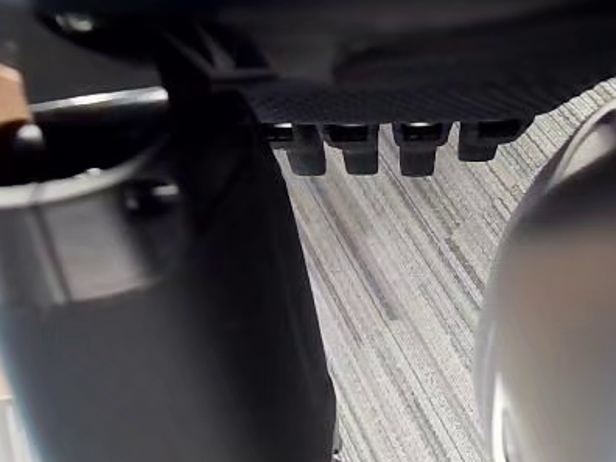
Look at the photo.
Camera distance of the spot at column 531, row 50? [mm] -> About 53 mm from the camera.
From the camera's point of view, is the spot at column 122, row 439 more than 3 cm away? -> yes
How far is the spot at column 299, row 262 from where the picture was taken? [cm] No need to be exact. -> Maybe 7 cm.
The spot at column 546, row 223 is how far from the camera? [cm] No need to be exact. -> 8 cm or so.
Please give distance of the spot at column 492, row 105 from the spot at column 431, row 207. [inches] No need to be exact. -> I get 24 in.
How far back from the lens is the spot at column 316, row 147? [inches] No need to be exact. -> 5 in, roughly.
